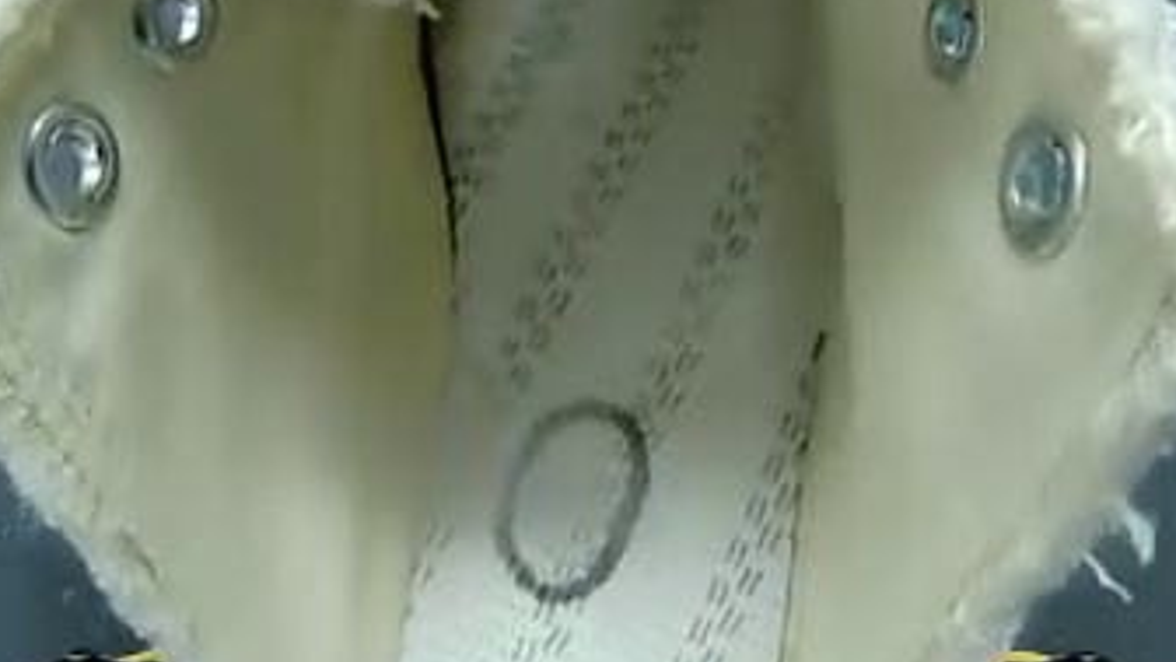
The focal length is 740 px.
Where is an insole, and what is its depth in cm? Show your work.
Location: (645, 215)
Edges: (451, 386), (811, 407)
Size in pixels = √((811 − 451)² + (407 − 386)²) = 361 px
Real size ≈ 6.1 cm
Distance = focal length × real size / size in pixels = 740 × 6.1 / 361 = 12.5 cm
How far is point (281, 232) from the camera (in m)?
0.080
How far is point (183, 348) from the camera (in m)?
0.063
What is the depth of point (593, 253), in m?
0.126
